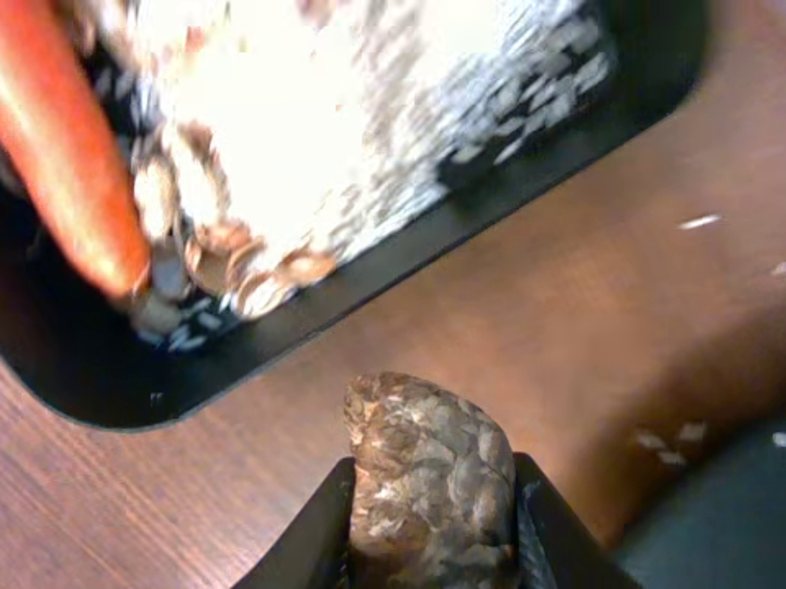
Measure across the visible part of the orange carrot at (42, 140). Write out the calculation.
True span ≈ 2.5 cm
Edges: (10, 161), (97, 105)
Span in pixels = sqrt((97 - 10)^2 + (161 - 105)^2) = 103 px
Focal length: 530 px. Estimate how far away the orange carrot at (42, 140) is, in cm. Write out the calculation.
Depth = focal length * true span / span in pixels = 530 * 2.5 / 103 = 12.9 cm
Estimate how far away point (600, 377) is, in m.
0.189
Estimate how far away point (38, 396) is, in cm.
12.6
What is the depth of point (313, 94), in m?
0.148
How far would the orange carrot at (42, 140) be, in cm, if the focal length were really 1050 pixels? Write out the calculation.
Depth = focal length * true span / span in pixels = 1050 * 2.5 / 103 = 25.5 cm
